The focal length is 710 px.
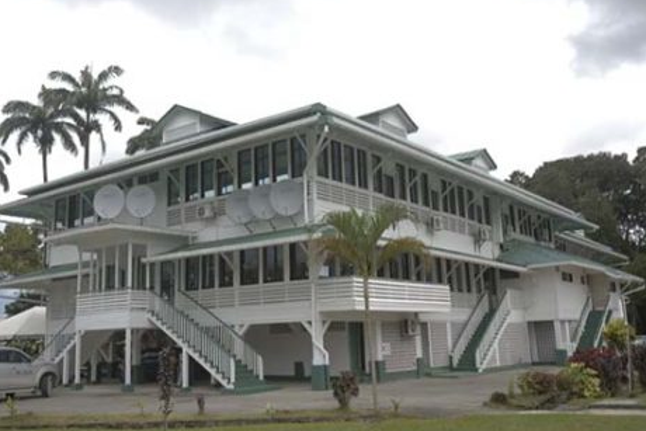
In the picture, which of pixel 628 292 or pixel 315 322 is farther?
pixel 628 292

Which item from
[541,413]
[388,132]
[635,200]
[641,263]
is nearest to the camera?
[541,413]

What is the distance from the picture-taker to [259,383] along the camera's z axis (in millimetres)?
20704

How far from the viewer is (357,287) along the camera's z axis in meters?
20.4

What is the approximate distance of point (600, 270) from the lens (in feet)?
108

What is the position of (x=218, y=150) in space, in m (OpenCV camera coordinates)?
(-3.35, -2.07, 22.61)

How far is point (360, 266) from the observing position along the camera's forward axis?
15.2m

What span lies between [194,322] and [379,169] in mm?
8274

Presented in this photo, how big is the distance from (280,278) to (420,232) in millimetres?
6269

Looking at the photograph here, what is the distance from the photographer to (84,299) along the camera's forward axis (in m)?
23.7

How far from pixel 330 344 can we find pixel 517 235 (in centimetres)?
1541

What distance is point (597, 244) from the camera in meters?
44.9

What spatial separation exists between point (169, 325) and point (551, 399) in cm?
1184

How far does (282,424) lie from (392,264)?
509 inches

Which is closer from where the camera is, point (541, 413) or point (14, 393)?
point (541, 413)

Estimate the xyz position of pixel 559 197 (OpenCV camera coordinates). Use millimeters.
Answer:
(17940, -1397, 54332)

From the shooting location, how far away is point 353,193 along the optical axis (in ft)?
74.9

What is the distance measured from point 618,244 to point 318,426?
1892 inches

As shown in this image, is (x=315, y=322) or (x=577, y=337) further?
(x=577, y=337)

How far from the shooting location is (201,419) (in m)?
13.6

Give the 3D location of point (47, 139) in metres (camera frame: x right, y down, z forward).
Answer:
(-16.61, -4.56, 42.28)

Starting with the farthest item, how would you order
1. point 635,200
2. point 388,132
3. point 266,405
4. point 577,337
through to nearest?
point 635,200 → point 577,337 → point 388,132 → point 266,405

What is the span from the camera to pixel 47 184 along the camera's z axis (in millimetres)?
28653
